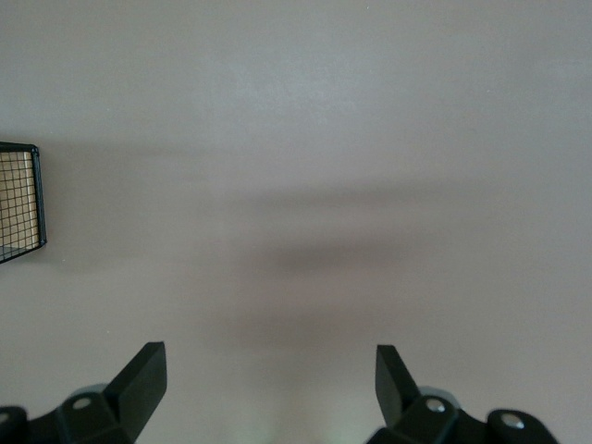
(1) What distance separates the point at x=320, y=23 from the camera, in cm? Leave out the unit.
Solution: 48.0
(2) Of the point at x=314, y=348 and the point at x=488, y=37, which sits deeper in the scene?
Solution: point at x=314, y=348
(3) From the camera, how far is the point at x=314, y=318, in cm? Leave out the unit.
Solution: 58.1
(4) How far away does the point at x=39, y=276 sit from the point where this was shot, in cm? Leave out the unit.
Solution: 58.1
